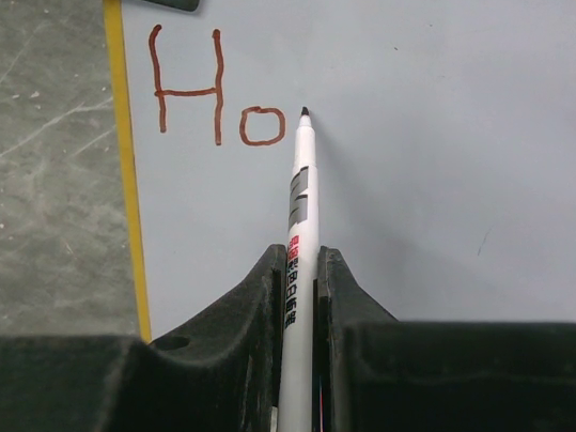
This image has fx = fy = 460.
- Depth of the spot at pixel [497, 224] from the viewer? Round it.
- About 25 centimetres.
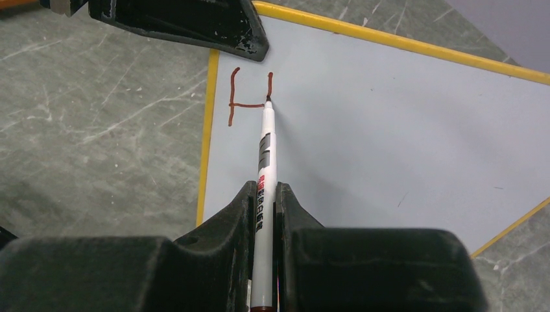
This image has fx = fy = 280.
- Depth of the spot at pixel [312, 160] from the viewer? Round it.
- About 24 centimetres.
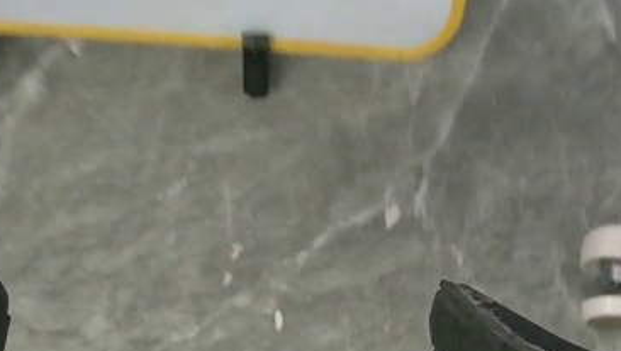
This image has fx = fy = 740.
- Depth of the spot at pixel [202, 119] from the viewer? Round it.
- About 39 centimetres.
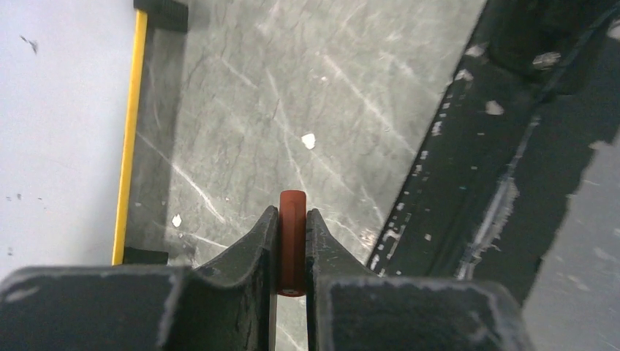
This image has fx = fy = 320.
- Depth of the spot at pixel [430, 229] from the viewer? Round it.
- About 22 centimetres.
